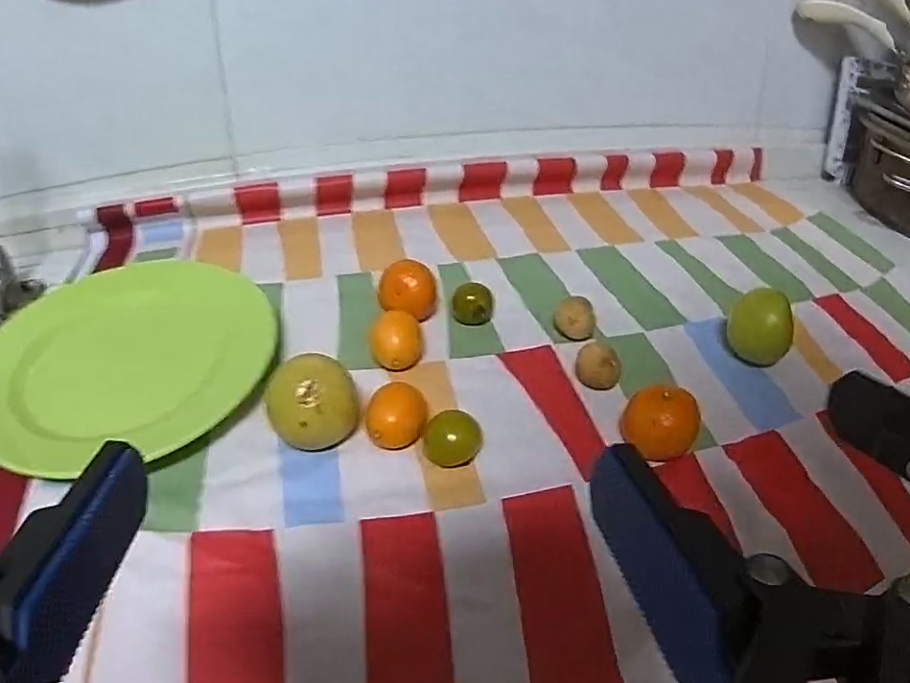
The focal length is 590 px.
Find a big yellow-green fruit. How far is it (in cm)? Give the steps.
Pixel: (308, 397)
Edge pixels: (297, 356), (327, 447)
Span in pixels = sqrt((327 - 297)^2 + (447 - 356)^2) = 96 px
True span: about 4.8 cm
Distance = focal length * true span / span in pixels = 590 * 4.8 / 96 = 29.5 cm
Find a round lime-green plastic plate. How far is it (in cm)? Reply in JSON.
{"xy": [148, 354], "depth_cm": 37.5}
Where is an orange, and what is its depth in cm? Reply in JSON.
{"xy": [660, 423], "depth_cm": 26.2}
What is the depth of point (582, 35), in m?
0.503
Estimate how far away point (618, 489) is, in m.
0.095
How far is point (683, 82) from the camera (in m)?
0.537
